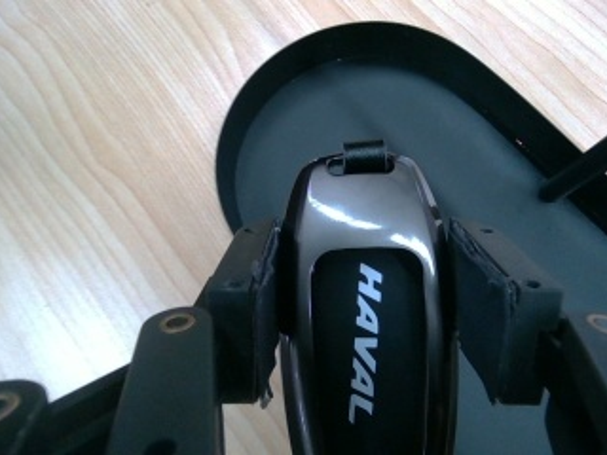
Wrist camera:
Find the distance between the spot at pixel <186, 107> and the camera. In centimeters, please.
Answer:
25.8 centimeters
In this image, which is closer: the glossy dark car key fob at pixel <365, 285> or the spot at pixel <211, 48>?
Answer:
the glossy dark car key fob at pixel <365, 285>
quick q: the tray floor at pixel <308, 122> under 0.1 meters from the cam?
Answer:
no
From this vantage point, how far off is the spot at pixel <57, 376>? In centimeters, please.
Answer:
23.4 centimeters
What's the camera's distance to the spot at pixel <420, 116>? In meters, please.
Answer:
0.232 meters
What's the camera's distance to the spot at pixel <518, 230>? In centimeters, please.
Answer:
21.0 centimeters
